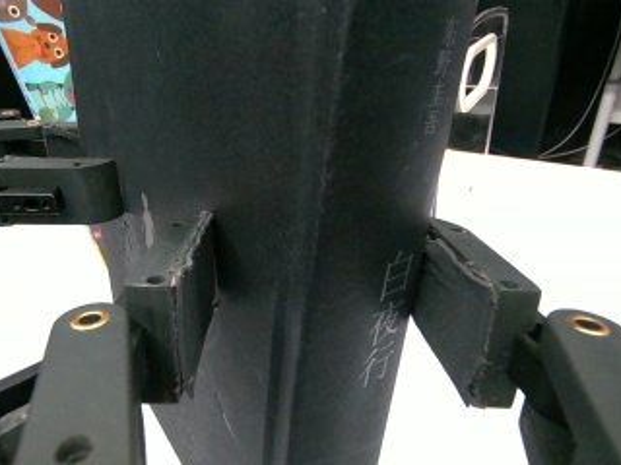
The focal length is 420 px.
Under 30 millimetres from the camera, the book located at 276,117? -> no
Has the spot at 340,212 got more than 53 millimetres of space between it and the camera? -> yes
For my depth test, please say which of the spot at 381,30 and the spot at 47,229 is the farther object. -> spot at 47,229
The spot at 472,210 closer than the spot at 235,109? -> no
